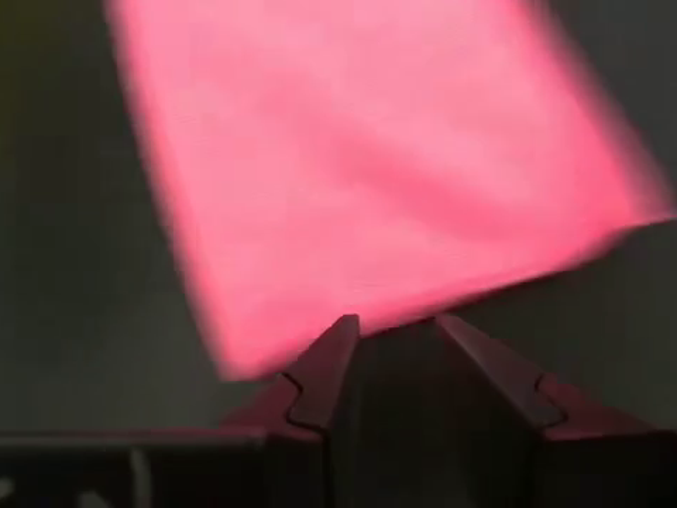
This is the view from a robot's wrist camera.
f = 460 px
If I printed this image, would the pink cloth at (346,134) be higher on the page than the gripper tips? Yes.
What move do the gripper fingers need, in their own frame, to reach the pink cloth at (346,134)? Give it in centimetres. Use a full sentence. The three-part move needed to put the fingertips on the pink cloth is 1 cm left, 4 cm up and 7 cm forward.
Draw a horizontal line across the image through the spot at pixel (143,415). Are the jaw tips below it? No.
